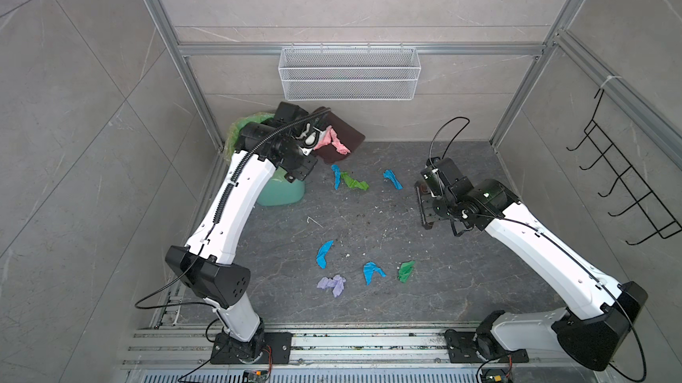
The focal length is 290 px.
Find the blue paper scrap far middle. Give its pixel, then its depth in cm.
(389, 174), 110.7 cm
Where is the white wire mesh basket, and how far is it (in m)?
(305, 74), 0.913 m
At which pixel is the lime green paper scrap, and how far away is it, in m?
(361, 184), 1.069 m
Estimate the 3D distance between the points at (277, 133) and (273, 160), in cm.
4.8
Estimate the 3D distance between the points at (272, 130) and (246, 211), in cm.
14.7
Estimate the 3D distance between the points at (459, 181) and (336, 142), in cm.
35.1
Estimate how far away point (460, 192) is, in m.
0.552
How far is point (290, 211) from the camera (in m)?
1.021
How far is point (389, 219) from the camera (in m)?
0.999
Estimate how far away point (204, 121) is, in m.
1.138
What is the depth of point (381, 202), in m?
1.044
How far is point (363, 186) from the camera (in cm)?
106.8
